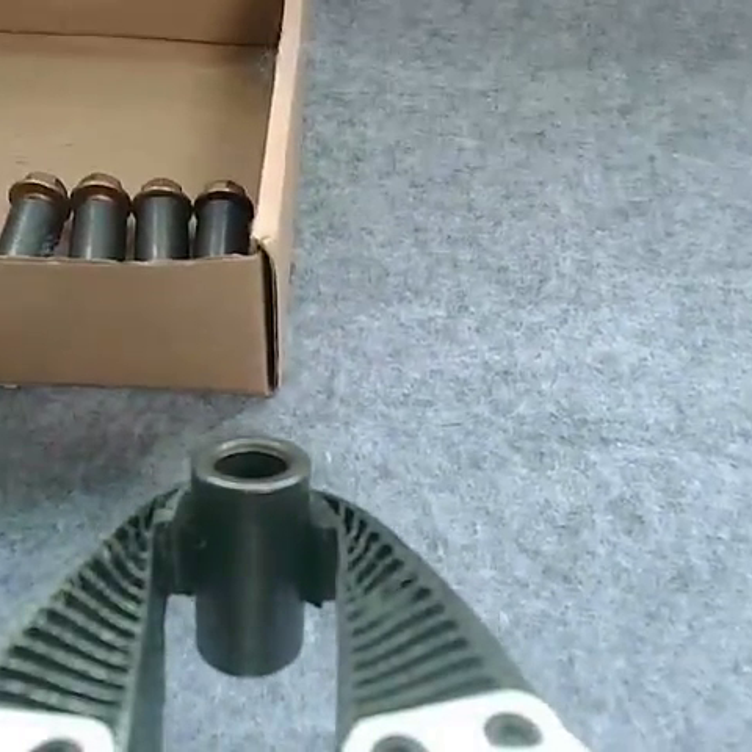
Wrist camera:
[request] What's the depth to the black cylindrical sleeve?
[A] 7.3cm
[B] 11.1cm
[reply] [B] 11.1cm
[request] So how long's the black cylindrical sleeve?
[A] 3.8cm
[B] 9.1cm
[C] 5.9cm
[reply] [A] 3.8cm
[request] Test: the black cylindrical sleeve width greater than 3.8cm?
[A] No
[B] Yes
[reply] [A] No
